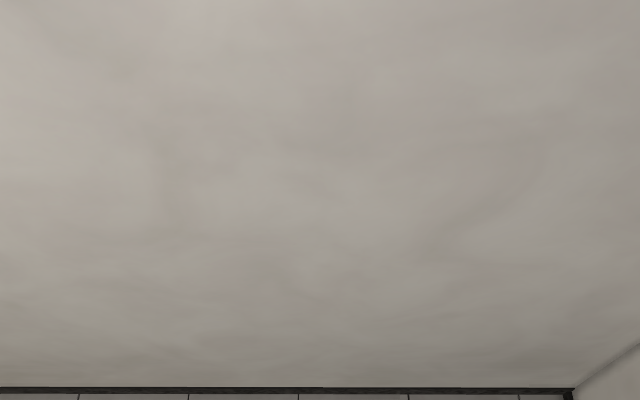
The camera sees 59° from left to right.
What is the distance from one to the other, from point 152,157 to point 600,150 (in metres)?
0.848

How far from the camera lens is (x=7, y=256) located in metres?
1.429

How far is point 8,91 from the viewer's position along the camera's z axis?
36.53 inches

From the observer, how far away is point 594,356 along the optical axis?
82.89 inches

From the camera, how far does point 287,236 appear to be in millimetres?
1337

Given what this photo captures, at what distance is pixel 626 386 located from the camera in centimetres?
205.6

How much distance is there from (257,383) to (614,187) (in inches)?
68.92

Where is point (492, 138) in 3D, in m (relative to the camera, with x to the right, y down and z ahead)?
(0.315, -0.112, 1.027)

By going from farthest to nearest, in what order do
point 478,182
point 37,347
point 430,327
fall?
point 37,347 > point 430,327 > point 478,182

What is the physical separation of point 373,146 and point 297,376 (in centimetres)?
155.1

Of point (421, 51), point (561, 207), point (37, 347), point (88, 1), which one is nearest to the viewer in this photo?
point (88, 1)

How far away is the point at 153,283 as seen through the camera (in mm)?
1565

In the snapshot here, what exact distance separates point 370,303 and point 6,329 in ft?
3.998

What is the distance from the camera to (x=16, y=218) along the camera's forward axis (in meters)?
1.271

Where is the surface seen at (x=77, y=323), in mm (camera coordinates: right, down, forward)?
(-788, 401, 1828)

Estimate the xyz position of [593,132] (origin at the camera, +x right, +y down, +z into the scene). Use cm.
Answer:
(49.2, -12.1, 101.2)

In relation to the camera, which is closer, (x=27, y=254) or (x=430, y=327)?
(x=27, y=254)

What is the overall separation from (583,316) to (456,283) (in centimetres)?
51.1

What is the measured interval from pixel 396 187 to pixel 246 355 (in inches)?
47.37

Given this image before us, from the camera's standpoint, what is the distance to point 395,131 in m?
1.011

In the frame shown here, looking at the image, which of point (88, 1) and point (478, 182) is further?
point (478, 182)

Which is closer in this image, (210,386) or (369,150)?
(369,150)

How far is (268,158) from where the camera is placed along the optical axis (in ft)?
3.542
